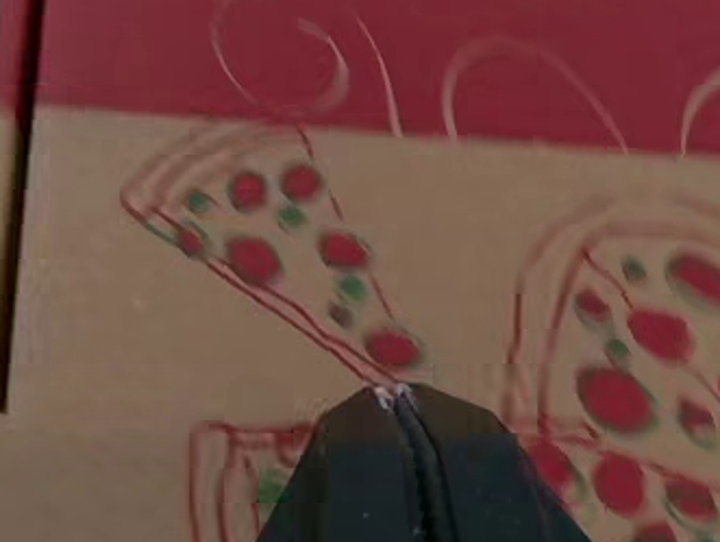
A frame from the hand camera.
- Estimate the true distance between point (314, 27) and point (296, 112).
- Straight line: 1.9cm.
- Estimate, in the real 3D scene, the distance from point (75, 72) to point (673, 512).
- My estimate is 10.4cm.
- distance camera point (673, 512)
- Its depth is about 11.2cm.
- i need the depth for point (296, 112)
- Estimated at 13.1cm.
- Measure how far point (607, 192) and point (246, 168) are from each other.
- Roughly 5.8cm.
